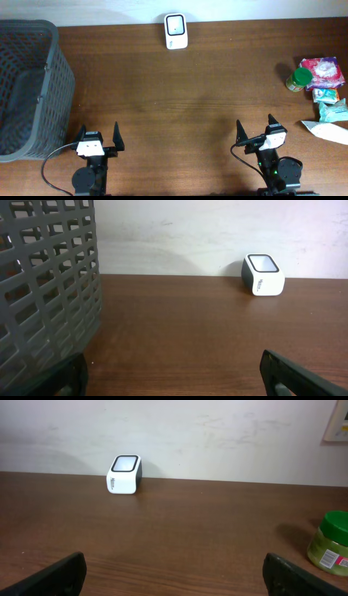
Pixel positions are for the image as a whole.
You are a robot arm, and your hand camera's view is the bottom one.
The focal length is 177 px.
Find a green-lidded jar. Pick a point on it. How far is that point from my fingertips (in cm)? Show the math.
Where the fingertips would meet: pixel (172, 562), depth ≈ 9.5 cm
Green-lidded jar: pixel (330, 542), depth ≈ 26.5 cm
Forward = object depth - fingertip depth = 26.5 - 9.5 = 17.0 cm
Right of the fingertips ≈ 24.0 cm
Down from the fingertips ≈ 3.4 cm
Total distance = √(forward² + right² + down²) = √(17.0² + 24.0² + 3.4²) = 29.6 cm
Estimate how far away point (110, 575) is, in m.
0.291
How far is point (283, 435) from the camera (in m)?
0.548
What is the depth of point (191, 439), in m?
0.592
